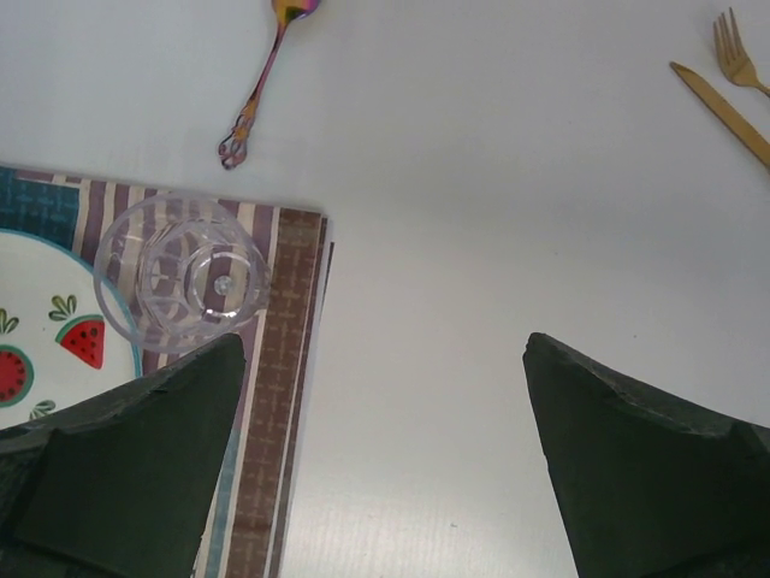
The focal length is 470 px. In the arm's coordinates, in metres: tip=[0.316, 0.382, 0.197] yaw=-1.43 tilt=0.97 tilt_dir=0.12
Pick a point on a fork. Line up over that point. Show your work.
Fork: at (736, 65)
Spot straight below the gripper: (376, 332)
Offset right in the image: about 0.275 m
Offset up in the image: about 0.201 m
Image right, in the arm's axes = (cos(yaw), sin(yaw)) = (cos(-1.43), sin(-1.43)) = (0.140, -0.990)
Image up, in the arm's axes = (-sin(yaw), cos(yaw)) = (0.990, 0.140)
Move = offset right * image right + offset up * image up = 0.275 * (0.140, -0.990) + 0.201 * (0.990, 0.140) = (0.237, -0.244) m
Target = tip + move = (0.316, 0.382) + (0.237, -0.244) = (0.553, 0.138) m
Distance to move = sqrt(0.237^2 + (-0.244)^2) = 0.340 m
Already lined up (within 0.02 m)? 0.340 >= 0.02, so no
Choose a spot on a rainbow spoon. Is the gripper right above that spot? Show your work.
Rainbow spoon: at (236, 153)
Spot straight below the gripper: (376, 332)
Offset right in the image: about -0.101 m
Offset up in the image: about 0.128 m
Image right, in the arm's axes = (cos(yaw), sin(yaw)) = (cos(-1.43), sin(-1.43)) = (0.140, -0.990)
Image up, in the arm's axes = (-sin(yaw), cos(yaw)) = (0.990, 0.140)
Move = offset right * image right + offset up * image up = -0.101 * (0.140, -0.990) + 0.128 * (0.990, 0.140) = (0.113, 0.118) m
Target = tip + move = (0.316, 0.382) + (0.113, 0.118) = (0.429, 0.500) m
Distance to move = sqrt(0.113^2 + 0.118^2) = 0.163 m
Lined up (within 0.02 m)? 0.163 >= 0.02, so no
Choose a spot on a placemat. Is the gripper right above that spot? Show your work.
Placemat: at (65, 210)
Spot straight below the gripper: (376, 332)
Offset right in the image: about -0.220 m
Offset up in the image: about 0.087 m
Image right, in the arm's axes = (cos(yaw), sin(yaw)) = (cos(-1.43), sin(-1.43)) = (0.140, -0.990)
Image up, in the arm's axes = (-sin(yaw), cos(yaw)) = (0.990, 0.140)
Move = offset right * image right + offset up * image up = -0.220 * (0.140, -0.990) + 0.087 * (0.990, 0.140) = (0.055, 0.230) m
Target = tip + move = (0.316, 0.382) + (0.055, 0.230) = (0.371, 0.612) m
Distance to move = sqrt(0.055^2 + 0.230^2) = 0.236 m
Lined up (within 0.02 m)? 0.236 >= 0.02, so no
